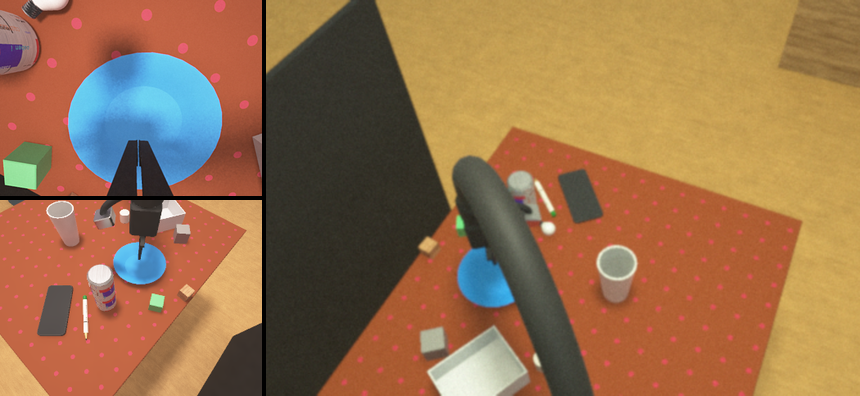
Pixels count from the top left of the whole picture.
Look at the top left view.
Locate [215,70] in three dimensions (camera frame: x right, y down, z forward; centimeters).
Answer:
(8.6, -2.8, 15.5)

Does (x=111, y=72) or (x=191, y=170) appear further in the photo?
(x=191, y=170)

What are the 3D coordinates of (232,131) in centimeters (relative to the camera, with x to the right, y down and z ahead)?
(11.9, 3.9, 17.7)

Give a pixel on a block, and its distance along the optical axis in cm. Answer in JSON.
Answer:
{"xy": [27, 165], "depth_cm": 15.4}

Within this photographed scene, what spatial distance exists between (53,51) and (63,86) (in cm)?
3.7

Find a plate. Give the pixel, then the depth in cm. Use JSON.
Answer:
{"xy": [145, 112], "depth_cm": 16.6}

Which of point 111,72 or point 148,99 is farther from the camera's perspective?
point 148,99

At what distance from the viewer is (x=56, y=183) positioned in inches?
8.06

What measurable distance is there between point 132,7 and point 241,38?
109 millimetres

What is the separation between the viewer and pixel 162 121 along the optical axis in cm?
16.9

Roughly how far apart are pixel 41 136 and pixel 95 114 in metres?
0.078

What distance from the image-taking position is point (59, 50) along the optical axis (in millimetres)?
151

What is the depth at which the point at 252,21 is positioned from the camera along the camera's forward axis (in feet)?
0.462

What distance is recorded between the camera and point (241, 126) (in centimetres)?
17.5

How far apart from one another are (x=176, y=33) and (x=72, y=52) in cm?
10.4

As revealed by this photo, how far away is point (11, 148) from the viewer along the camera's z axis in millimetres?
188

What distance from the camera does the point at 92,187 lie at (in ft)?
0.675

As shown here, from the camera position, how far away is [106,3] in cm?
13.8
